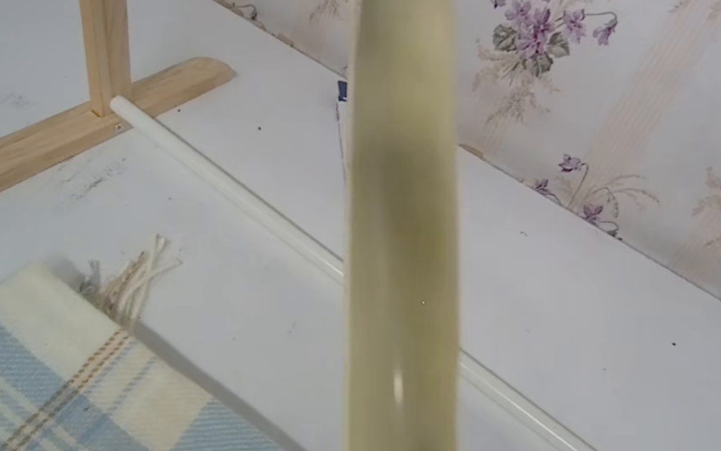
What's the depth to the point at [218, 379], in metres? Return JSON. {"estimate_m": 0.346}
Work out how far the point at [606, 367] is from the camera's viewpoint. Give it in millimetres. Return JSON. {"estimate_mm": 421}
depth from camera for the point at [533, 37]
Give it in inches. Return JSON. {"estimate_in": 20.3}
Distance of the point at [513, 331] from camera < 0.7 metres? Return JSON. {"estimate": true}
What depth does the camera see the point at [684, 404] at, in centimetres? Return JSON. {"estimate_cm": 41.5}
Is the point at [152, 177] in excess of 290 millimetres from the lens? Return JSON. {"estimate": true}
